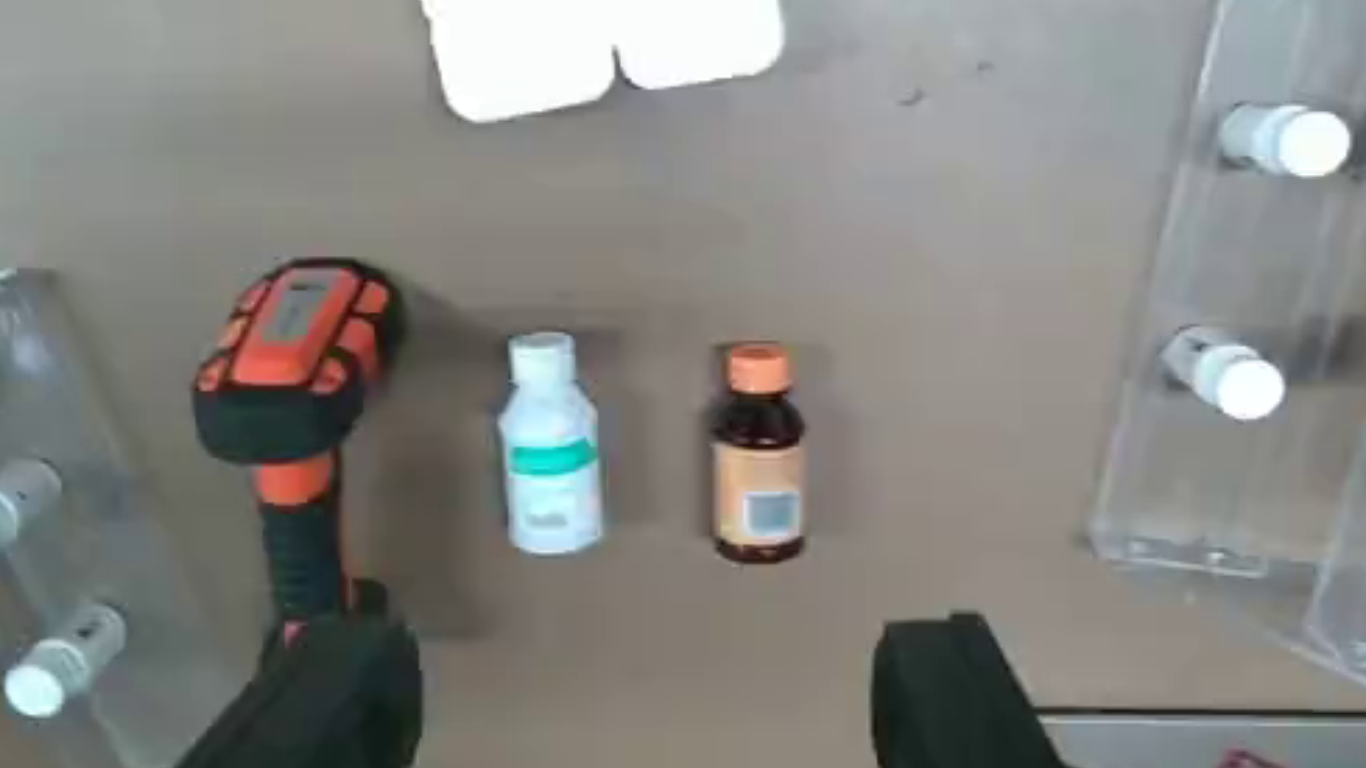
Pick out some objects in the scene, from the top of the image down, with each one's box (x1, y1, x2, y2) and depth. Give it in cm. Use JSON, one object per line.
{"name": "white capped vial", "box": [1218, 103, 1352, 179], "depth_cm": 44.4}
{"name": "orange black barcode scanner", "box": [193, 257, 405, 642], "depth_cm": 44.1}
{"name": "white capped vial", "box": [1162, 327, 1285, 422], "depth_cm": 47.4}
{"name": "white plastic bottle", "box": [500, 332, 603, 556], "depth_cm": 49.6}
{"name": "brown glass bottle", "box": [710, 344, 807, 564], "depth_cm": 50.0}
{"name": "white capped vial", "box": [3, 603, 126, 718], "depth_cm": 51.6}

